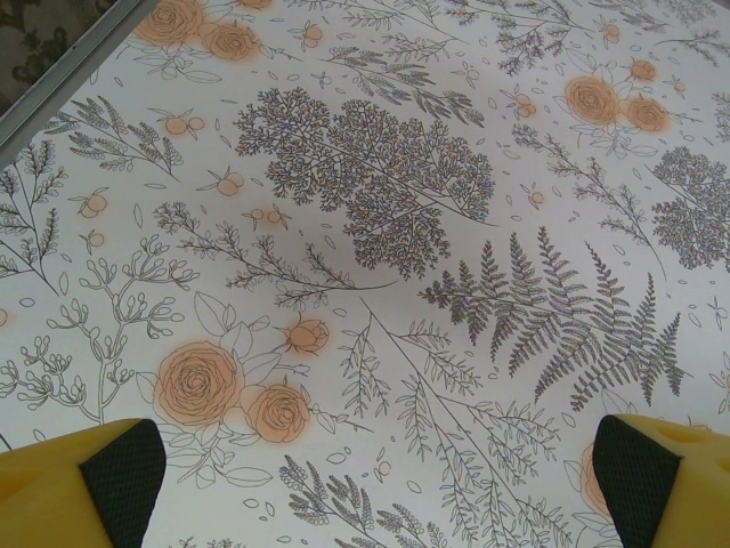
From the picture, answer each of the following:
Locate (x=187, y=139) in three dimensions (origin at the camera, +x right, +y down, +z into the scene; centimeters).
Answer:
(-10.2, -7.6, 24.9)

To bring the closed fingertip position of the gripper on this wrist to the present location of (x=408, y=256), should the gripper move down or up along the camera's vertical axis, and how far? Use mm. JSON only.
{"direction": "up", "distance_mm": 45}

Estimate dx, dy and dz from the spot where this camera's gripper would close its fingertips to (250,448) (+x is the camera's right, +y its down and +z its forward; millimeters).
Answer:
(-57, 47, 113)

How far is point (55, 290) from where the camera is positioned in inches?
8.43

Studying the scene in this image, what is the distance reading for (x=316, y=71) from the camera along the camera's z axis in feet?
0.906

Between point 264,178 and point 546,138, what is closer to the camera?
point 264,178

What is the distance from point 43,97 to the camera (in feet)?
0.946

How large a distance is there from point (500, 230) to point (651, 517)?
0.200 meters

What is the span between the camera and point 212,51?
0.269 meters

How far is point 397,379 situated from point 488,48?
0.233 m

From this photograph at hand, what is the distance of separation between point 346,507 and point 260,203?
0.160 m

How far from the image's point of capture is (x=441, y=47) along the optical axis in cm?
29.8

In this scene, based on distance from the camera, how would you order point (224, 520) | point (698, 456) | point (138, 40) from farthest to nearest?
1. point (138, 40)
2. point (224, 520)
3. point (698, 456)

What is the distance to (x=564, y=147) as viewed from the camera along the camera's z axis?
28.8 centimetres

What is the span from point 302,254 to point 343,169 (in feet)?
0.188

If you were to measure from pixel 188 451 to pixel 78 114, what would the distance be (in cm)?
19.1

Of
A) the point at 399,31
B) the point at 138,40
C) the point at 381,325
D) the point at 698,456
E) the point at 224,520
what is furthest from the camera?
the point at 399,31

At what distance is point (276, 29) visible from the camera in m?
0.281

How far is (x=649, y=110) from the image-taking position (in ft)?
1.017

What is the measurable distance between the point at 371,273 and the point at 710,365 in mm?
205

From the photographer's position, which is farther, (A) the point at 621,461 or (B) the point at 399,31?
(B) the point at 399,31

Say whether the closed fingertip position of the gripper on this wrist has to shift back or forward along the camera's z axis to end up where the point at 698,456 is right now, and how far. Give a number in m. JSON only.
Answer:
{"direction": "back", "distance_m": 0.024}

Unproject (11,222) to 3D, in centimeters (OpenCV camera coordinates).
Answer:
(-17.9, -2.6, 22.1)

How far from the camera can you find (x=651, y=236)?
27.7 centimetres

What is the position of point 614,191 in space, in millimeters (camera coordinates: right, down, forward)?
(158, -54, 284)

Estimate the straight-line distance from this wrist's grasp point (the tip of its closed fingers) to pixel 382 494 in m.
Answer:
0.135
